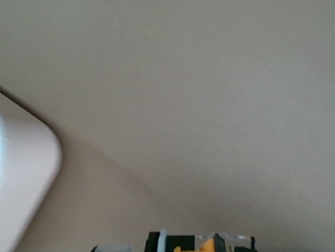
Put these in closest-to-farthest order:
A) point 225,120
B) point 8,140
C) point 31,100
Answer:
1. point 8,140
2. point 225,120
3. point 31,100

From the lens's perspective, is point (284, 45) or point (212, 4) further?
point (212, 4)

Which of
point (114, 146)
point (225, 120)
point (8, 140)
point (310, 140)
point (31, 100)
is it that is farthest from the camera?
point (31, 100)

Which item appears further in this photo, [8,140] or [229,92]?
[229,92]

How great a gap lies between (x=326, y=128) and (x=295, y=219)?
0.10 metres

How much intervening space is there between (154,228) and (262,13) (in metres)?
0.28

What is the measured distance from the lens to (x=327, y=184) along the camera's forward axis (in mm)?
378

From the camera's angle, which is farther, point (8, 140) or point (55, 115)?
point (55, 115)

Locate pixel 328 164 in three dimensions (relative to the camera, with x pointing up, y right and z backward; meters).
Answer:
(-0.042, 0.174, -0.380)

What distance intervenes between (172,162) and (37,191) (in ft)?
0.52

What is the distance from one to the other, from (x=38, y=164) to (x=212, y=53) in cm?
22.8

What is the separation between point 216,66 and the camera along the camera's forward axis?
42.6cm

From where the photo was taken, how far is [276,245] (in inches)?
15.28

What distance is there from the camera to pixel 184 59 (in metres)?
0.44

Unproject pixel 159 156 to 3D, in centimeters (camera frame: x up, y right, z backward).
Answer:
(-3.6, -0.8, -43.6)

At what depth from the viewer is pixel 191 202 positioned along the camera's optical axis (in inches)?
16.55

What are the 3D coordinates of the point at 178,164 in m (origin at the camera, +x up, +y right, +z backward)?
(-0.046, 0.014, -0.428)

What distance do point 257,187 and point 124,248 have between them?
28.3 cm

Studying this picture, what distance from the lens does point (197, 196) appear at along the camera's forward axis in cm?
41.9

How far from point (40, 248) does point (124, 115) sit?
201 millimetres

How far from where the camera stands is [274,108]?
15.83 inches

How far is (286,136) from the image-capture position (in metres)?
0.40

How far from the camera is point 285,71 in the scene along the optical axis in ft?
1.32
